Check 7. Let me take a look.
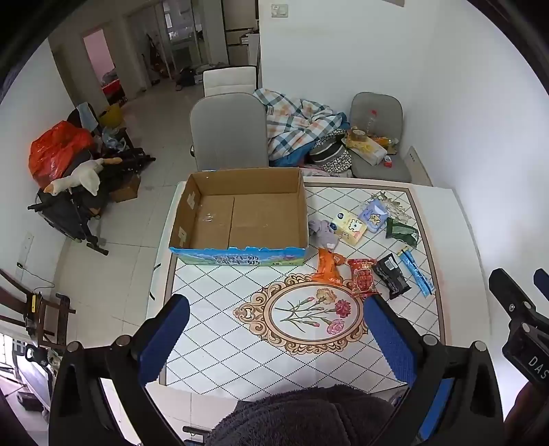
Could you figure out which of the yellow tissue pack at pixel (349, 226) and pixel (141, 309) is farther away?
Pixel (141, 309).
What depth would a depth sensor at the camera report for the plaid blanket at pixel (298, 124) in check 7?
1.085 m.
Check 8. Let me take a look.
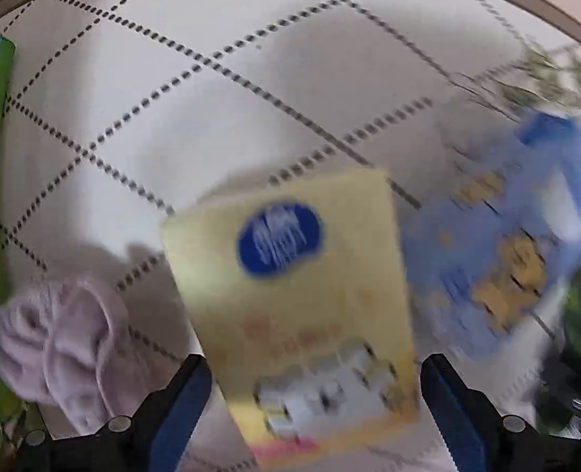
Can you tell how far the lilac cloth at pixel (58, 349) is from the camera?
0.102 m.
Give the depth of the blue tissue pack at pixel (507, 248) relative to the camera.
0.092 m.
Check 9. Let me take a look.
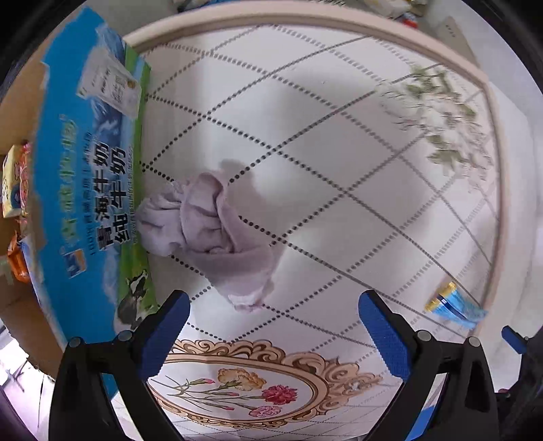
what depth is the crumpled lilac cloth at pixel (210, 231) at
0.123 m.
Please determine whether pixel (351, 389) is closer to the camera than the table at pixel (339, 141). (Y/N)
N.
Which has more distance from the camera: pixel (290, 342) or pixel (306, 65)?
Pixel (290, 342).
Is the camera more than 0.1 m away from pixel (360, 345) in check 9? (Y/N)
Y.
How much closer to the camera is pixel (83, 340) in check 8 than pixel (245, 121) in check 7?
0.781 m.
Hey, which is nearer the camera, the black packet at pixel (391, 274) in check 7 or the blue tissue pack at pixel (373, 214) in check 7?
The black packet.
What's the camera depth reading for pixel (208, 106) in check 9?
0.127 m.
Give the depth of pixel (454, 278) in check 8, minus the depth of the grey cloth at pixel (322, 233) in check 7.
-0.489 m.
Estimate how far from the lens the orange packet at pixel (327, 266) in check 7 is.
0.515 m.
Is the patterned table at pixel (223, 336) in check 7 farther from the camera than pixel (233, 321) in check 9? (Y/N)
Y.
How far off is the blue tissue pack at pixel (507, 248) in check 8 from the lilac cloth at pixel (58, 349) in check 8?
0.175 m.
